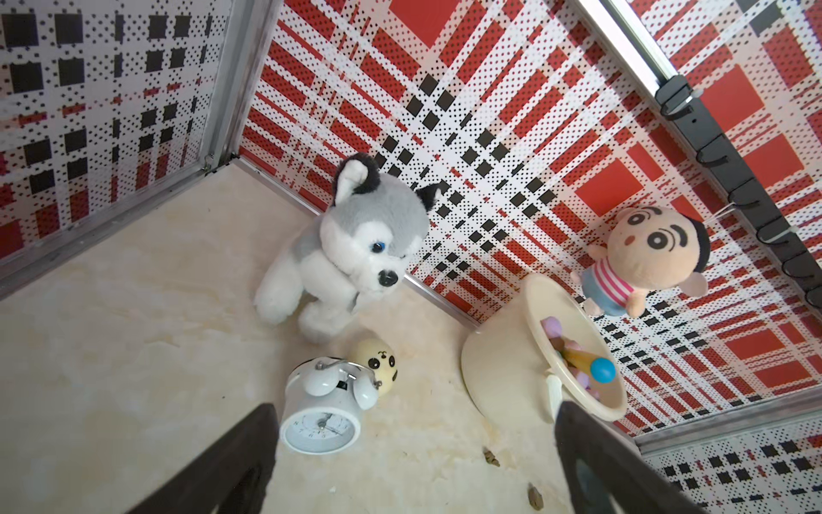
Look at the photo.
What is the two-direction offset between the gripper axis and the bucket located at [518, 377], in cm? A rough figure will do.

Shift 15 centimeters to the right and 24 centimeters down.

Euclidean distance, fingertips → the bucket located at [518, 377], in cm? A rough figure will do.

36 centimeters away.

